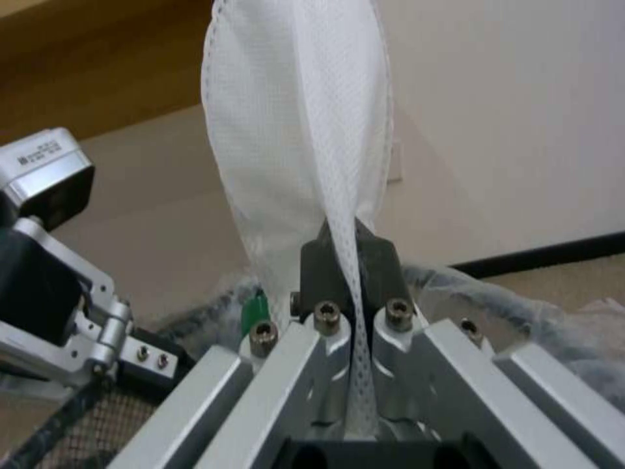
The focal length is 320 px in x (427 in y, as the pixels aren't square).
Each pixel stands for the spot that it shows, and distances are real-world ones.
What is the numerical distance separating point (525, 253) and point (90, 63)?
51.41 inches

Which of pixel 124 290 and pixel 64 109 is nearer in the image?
pixel 64 109

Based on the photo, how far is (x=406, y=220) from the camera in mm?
986

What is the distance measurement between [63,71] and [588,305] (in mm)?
1418

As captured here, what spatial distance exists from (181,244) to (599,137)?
49.61 inches

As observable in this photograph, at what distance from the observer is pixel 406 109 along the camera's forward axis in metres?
0.910

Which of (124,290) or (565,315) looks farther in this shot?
(124,290)

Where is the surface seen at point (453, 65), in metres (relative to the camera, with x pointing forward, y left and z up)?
(0.866, -0.381, 0.352)

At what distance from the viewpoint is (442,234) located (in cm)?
98.0

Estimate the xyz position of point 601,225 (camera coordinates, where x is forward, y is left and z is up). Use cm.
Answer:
(90.3, -82.0, 2.4)

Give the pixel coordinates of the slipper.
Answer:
[300, 131]

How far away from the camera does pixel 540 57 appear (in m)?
0.833

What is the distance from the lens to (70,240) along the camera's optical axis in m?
1.087

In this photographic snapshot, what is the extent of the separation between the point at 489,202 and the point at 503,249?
123mm

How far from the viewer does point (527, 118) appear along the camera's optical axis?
87.1 centimetres

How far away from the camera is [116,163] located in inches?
39.41

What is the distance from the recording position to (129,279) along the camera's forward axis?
1129mm
